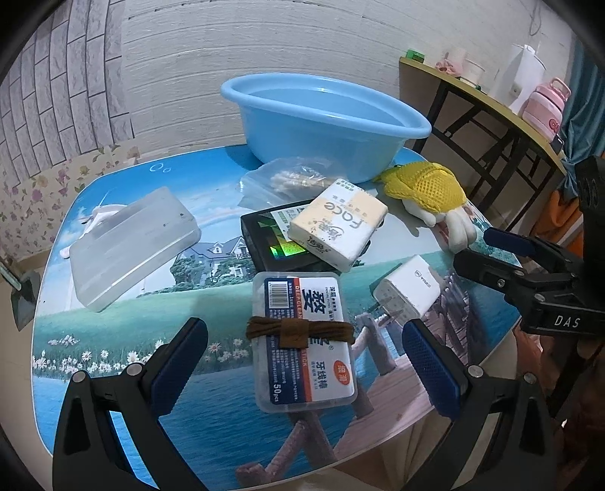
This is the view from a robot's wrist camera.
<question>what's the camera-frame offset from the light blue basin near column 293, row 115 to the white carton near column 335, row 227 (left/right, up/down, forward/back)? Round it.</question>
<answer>3 cm right, 9 cm down, 1 cm back</answer>
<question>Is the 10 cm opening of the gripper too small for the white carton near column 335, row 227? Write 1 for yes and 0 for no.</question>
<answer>0</answer>
